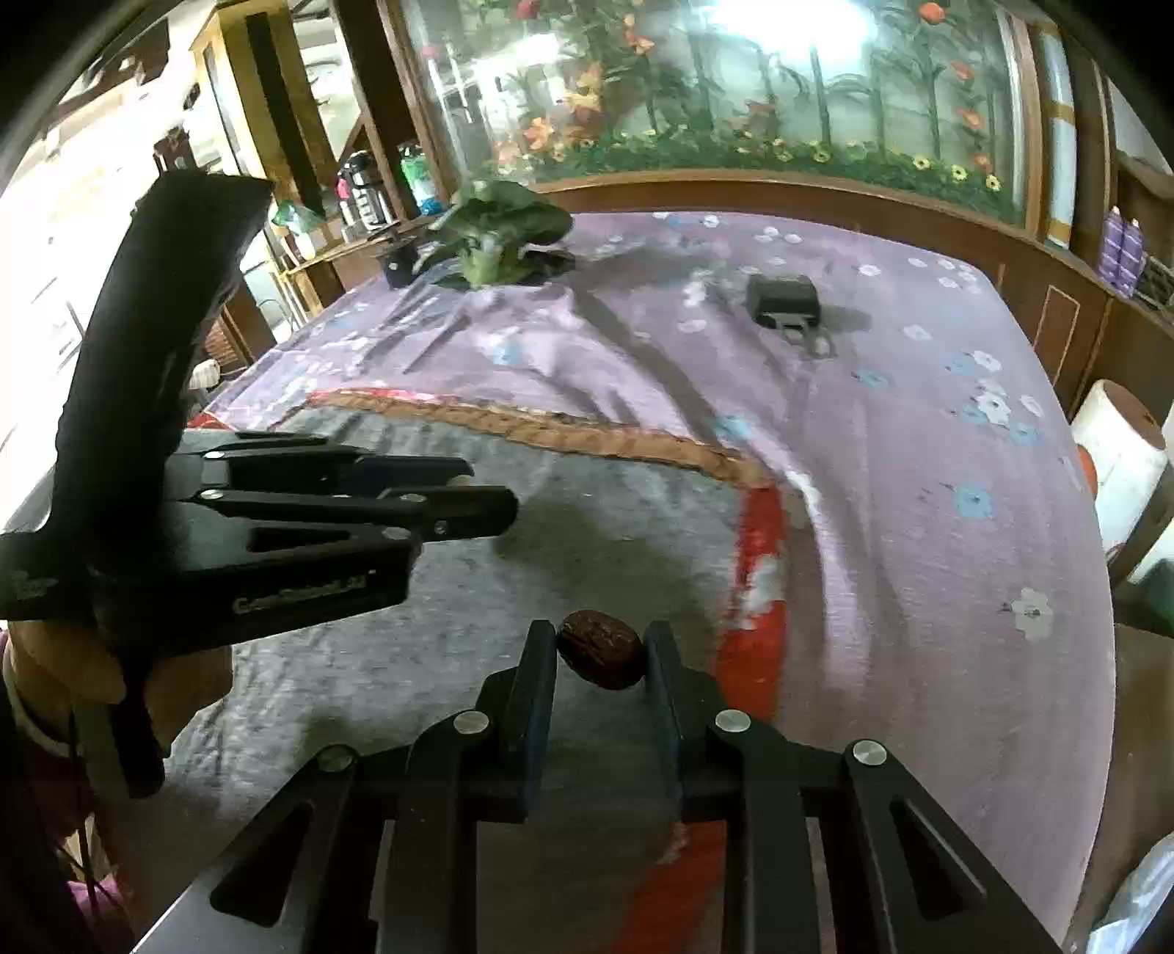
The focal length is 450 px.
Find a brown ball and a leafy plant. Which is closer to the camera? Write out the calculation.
Brown ball: pixel (601, 647), depth ≈ 11.1 cm
Leafy plant: pixel (491, 223), depth ≈ 34.6 cm
Comparison: 11.1 < 34.6
Closer to the camera: brown ball
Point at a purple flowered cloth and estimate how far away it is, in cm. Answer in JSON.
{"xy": [952, 614], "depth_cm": 12.5}
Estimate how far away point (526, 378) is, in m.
0.257
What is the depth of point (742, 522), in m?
0.159
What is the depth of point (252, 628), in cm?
7.2
